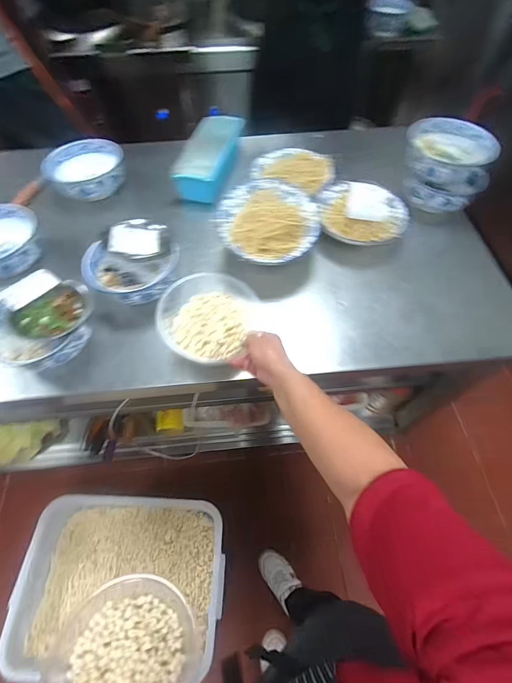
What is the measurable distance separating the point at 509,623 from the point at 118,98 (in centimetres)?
190.4

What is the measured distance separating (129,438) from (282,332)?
2.033 feet

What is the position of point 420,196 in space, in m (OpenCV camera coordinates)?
(0.372, -0.327, 0.736)

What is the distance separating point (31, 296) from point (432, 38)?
71.84 inches

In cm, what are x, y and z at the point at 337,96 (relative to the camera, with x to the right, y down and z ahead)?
(34.5, -103.9, 138.5)

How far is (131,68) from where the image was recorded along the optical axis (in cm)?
138.5

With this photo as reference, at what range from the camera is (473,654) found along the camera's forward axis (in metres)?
0.169

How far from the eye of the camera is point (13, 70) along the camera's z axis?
97.7 centimetres

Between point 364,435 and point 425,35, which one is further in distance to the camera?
point 425,35

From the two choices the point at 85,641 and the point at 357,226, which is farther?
the point at 357,226

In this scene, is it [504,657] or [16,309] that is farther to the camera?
[16,309]

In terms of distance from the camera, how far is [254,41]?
1.404 metres

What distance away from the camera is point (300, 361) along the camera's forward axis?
62.7 centimetres

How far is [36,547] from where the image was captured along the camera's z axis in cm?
87.7

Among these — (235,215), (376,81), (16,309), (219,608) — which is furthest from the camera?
(376,81)

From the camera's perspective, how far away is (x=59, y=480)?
1.241 m

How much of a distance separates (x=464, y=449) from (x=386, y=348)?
88.0cm

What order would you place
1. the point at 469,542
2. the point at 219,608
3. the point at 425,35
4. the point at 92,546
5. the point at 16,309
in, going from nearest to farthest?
1. the point at 469,542
2. the point at 16,309
3. the point at 219,608
4. the point at 92,546
5. the point at 425,35

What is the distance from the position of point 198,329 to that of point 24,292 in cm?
29.1

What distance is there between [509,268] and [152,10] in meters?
2.048

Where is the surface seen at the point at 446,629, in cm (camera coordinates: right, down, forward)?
(10.7, 16.3, 18.4)

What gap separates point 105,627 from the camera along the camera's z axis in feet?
1.354

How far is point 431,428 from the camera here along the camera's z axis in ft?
4.071
